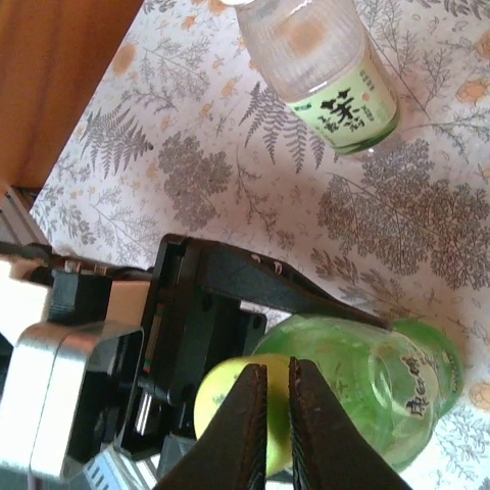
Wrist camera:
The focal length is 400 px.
Q: Which word wrongly describes where the labelled bottle @ column 311, row 48 is relative to the green bottle @ column 395, row 380, right or left?
A: right
Q: To push the green bottle @ column 395, row 380 away from the labelled bottle @ column 311, row 48, which side of the green bottle @ column 395, row 380 does my hand go on, left or right, from the camera's view?
A: left
Q: A robot must accept the correct claim about distance to the camera. Which does it accept: the green bottle @ column 395, row 380 is nearer or the labelled bottle @ column 311, row 48 is nearer?
A: the green bottle is nearer
Q: Turn the image upside down: which of the labelled bottle @ column 311, row 48 or the green bottle @ column 395, row 380 would now appear higher?
A: the green bottle
